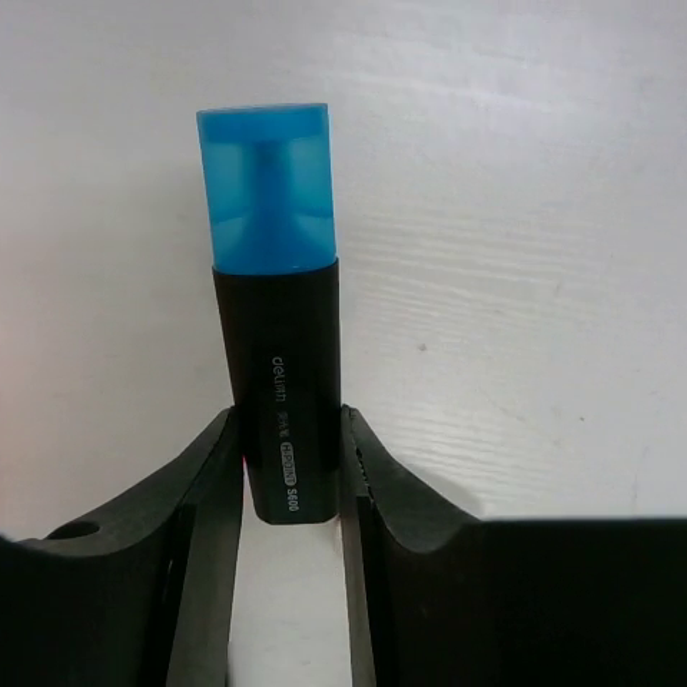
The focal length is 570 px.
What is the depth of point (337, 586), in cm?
25.5
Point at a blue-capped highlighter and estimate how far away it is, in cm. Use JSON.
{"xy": [264, 153], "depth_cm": 11.1}
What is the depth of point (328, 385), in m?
0.137
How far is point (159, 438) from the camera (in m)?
0.234
